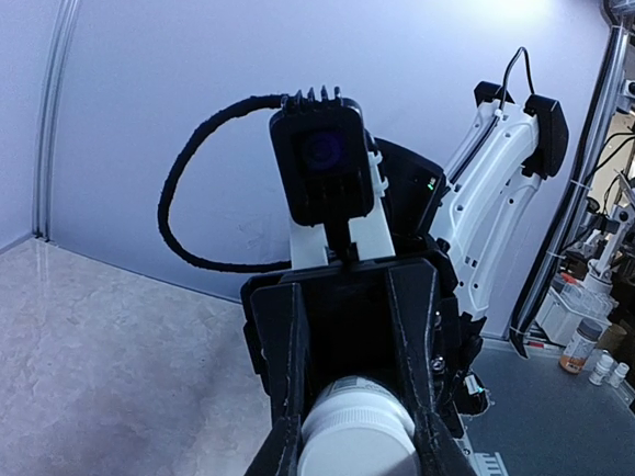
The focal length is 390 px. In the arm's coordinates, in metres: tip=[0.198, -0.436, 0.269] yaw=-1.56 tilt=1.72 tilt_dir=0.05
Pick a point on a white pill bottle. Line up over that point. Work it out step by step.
White pill bottle: pixel (356, 453)
Where the gripper would land: (356, 431)
Offset right in the image ~ -0.004 m
Offset up in the image ~ -0.019 m
Image right, in the arm's axes = (cos(yaw), sin(yaw)) = (cos(-1.56), sin(-1.56)) = (0.011, -1.000)
Image up, in the arm's axes = (-sin(yaw), cos(yaw)) = (1.000, 0.011)
Move = offset right * image right + offset up * image up = -0.004 * (0.011, -1.000) + (-0.019) * (1.000, 0.011) = (-0.019, 0.004) m
New position = tip + move = (0.198, -0.436) + (-0.019, 0.004) = (0.179, -0.432) m
Distance to move = sqrt((-0.019)**2 + 0.004**2) = 0.019 m
Lined up before the move (within 0.02 m)? 0.019 < 0.02, so yes
